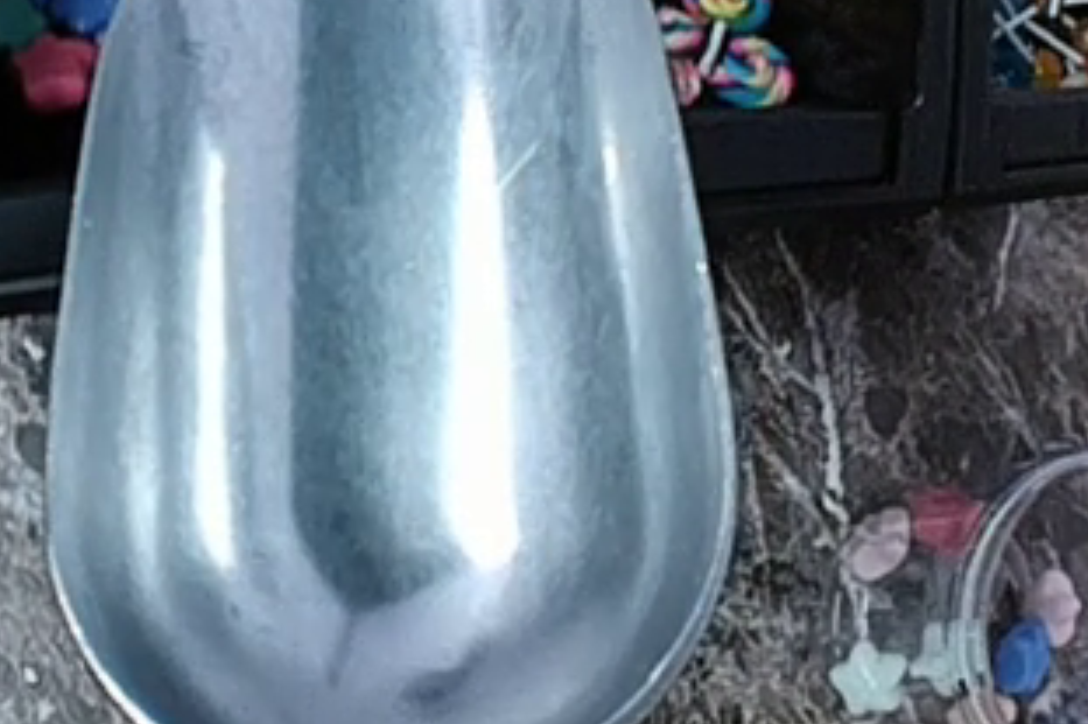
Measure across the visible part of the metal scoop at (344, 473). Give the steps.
Real size: about 6.2 cm
Opposite edges: (50, 473), (732, 473)
Apparent size = 732 - 50 = 682 px
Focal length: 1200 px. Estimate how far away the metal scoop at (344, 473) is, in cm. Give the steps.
Distance from the camera = focal length * real size / apparent size = 1200 * 6.2 / 682 = 10.9 cm
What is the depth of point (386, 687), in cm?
10.1
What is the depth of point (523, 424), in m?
0.114
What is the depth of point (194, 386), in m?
0.115
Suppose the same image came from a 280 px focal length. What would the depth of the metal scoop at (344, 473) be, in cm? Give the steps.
Distance from the camera = focal length * real size / apparent size = 280 * 6.2 / 682 = 2.5 cm
